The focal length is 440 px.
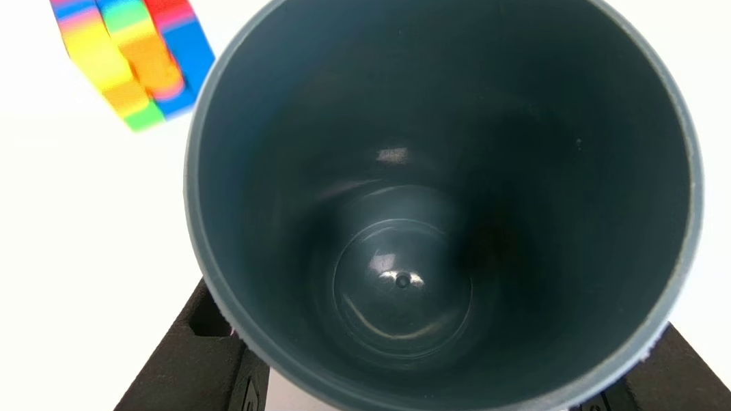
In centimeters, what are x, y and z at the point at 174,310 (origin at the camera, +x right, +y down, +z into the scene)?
(-8.3, 4.6, 19.2)

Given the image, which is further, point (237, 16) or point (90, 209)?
point (237, 16)

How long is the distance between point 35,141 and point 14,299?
88 mm

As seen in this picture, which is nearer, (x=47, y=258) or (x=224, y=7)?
(x=47, y=258)

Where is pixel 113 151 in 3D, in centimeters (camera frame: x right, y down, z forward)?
(-13.1, -2.8, 23.1)

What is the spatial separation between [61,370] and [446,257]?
16.5cm

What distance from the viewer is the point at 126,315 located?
0.191 metres

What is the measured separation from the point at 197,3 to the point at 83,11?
0.313ft

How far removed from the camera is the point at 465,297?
143mm

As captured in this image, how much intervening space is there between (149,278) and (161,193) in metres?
0.044

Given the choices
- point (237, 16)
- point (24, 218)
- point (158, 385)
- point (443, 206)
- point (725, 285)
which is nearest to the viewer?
point (158, 385)

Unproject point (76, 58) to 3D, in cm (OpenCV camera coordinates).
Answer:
(-12.2, -6.2, 18.8)

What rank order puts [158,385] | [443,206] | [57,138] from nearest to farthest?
1. [158,385]
2. [443,206]
3. [57,138]

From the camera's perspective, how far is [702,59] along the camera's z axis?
254 millimetres

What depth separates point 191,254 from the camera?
20.4cm

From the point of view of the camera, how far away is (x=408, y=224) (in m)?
0.151

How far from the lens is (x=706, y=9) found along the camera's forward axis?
27.2cm

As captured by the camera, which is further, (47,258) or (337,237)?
(47,258)

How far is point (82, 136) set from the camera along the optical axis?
0.236 m

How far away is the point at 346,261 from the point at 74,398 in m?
0.129

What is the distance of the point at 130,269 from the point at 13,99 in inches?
5.32

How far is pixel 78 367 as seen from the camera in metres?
0.182

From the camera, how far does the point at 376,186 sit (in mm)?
142
